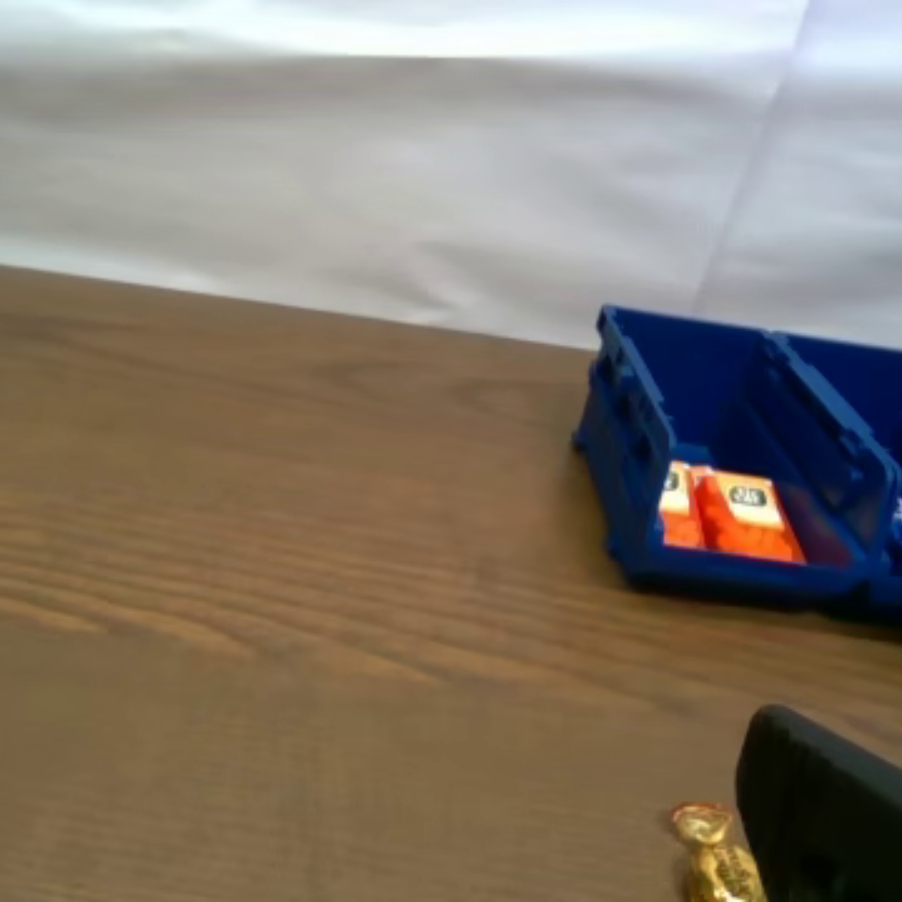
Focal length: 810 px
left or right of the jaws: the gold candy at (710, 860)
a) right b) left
a
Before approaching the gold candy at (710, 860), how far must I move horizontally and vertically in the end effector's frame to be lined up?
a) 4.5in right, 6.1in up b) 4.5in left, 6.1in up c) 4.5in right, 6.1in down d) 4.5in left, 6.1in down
c
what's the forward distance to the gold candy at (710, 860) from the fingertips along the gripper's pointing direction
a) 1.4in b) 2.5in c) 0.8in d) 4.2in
d
